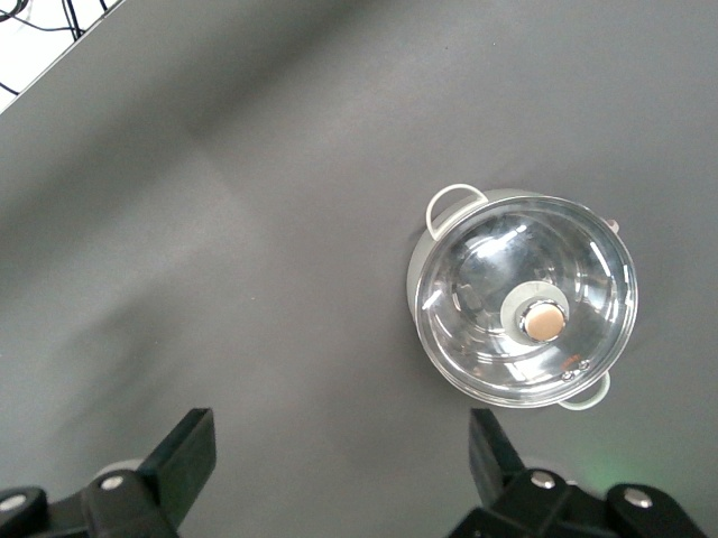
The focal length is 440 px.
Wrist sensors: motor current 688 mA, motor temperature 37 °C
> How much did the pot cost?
The photo doesn't show what the pot cost, so I can't tell.
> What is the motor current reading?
The motor current reads 688 mA.
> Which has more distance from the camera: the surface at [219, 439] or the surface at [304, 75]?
The surface at [219, 439]
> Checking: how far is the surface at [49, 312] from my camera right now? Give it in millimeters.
About 634mm
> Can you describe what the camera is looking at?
A light-coloured pot with two loop handles and a clear lid sits on a plain grey surface. Two black gripper fingers reach in from the bottom edge, and some dark cables show in the top left corner.
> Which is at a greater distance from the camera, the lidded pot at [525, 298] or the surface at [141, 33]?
The surface at [141, 33]
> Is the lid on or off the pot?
On the pot
